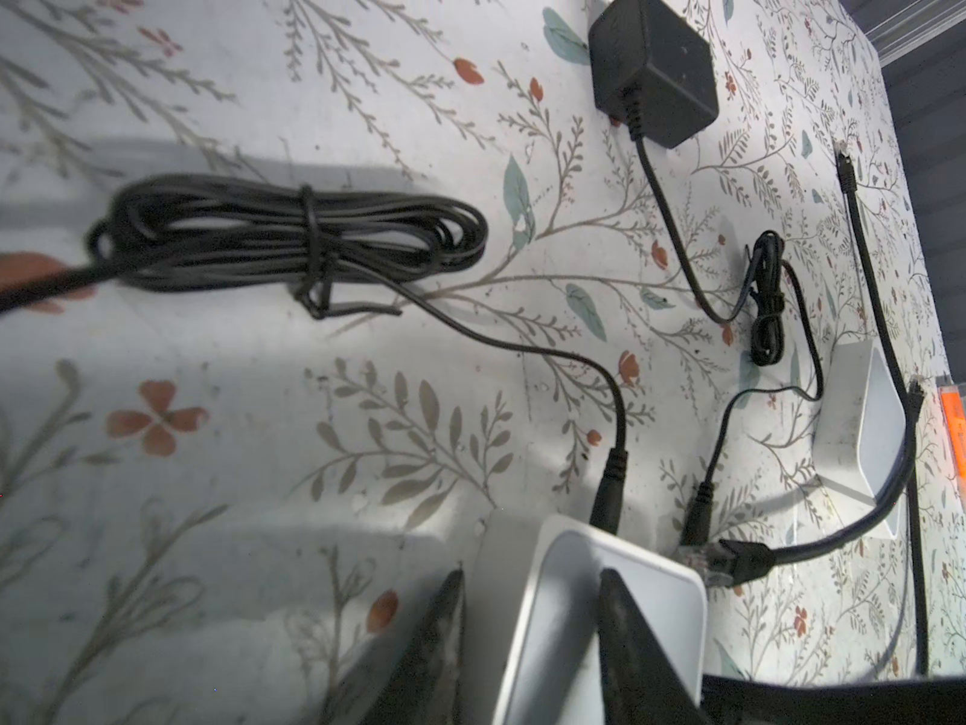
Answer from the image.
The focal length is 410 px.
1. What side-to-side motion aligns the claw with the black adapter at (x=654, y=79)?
Should be 4.7 centimeters right.
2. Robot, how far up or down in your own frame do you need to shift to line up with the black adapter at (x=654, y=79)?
Looks like 10.7 centimeters up.
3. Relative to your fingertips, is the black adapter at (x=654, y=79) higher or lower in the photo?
The black adapter at (x=654, y=79) is higher in the photo.
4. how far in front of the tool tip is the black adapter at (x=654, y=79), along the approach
Around 11.5 centimeters forward.
